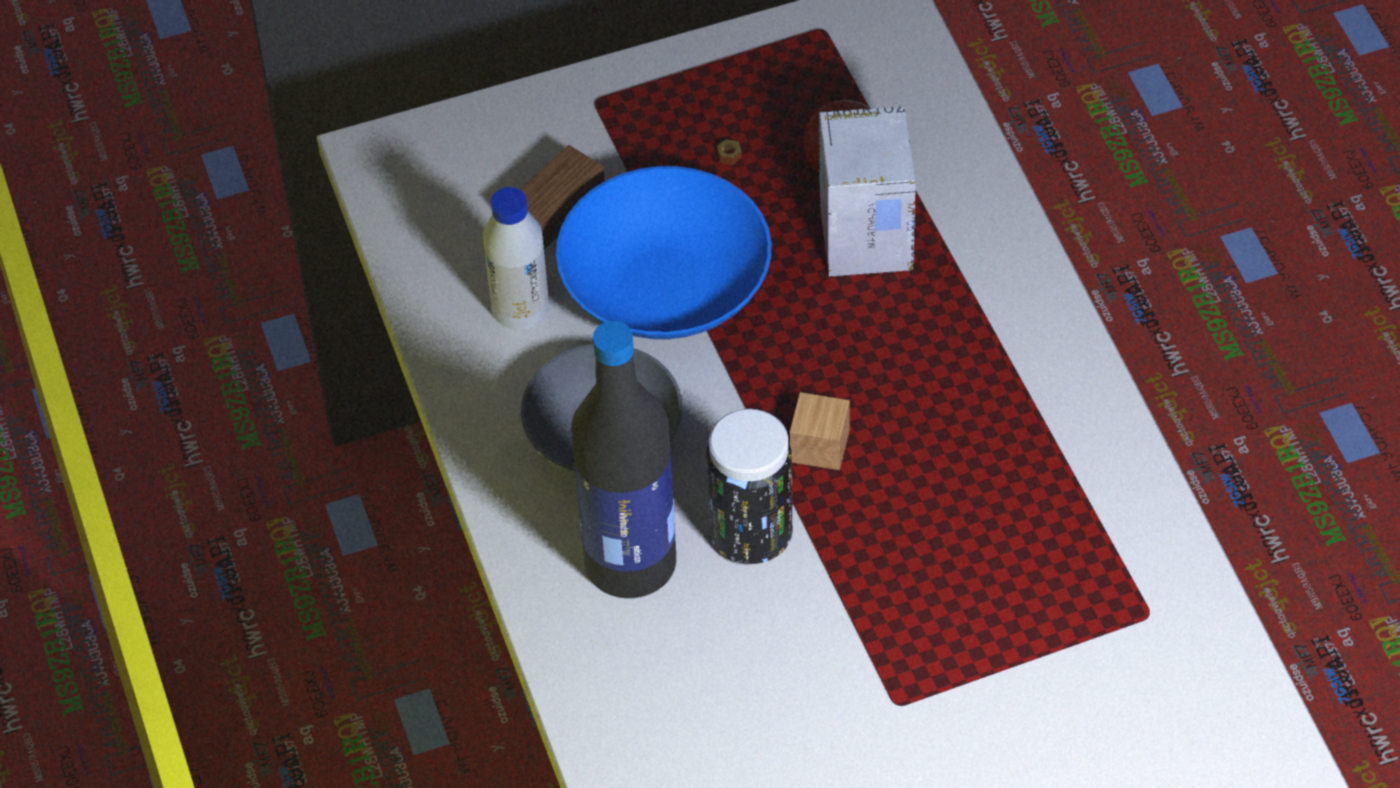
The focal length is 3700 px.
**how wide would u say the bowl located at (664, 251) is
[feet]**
0.6 ft

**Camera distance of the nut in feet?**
10.7 ft

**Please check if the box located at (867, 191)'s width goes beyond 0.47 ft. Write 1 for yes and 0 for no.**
0

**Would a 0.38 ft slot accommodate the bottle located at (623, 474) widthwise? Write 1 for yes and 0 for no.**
1

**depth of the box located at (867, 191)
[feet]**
10.2 ft

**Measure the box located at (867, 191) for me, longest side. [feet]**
0.5 ft

